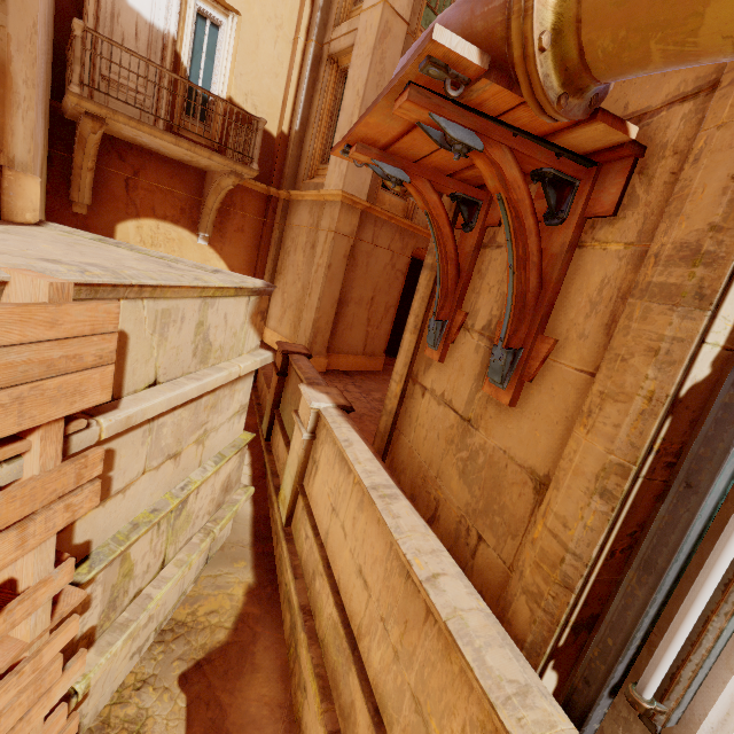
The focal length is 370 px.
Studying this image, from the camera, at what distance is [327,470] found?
13.4 feet

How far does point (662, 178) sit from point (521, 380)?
126 centimetres

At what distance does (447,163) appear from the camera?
2729 millimetres

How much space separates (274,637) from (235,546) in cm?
145

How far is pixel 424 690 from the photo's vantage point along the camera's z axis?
6.97 ft

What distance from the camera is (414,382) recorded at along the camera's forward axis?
12.8 ft

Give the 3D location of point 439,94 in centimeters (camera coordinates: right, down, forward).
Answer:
(36, -135, 182)

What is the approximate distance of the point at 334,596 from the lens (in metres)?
3.30

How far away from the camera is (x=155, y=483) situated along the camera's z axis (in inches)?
135

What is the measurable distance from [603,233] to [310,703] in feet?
15.3

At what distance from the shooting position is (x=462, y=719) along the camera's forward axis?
184 centimetres

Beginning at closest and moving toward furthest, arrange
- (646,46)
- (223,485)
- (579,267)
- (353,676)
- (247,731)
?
(646,46), (579,267), (353,676), (247,731), (223,485)

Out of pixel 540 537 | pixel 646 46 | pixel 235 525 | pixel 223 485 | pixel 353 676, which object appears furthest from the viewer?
pixel 235 525

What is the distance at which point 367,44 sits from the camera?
825 centimetres

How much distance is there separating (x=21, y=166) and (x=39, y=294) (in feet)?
13.5

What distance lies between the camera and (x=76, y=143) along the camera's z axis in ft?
24.9

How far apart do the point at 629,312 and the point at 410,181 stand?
1.92m

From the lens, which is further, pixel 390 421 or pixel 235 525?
pixel 235 525

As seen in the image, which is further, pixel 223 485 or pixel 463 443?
pixel 223 485

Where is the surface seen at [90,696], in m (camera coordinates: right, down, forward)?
(-2.45, 2.91, 3.24)

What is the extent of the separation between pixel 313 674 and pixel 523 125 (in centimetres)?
441

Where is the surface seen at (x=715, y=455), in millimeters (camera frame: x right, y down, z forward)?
(1327, 339, 1399)
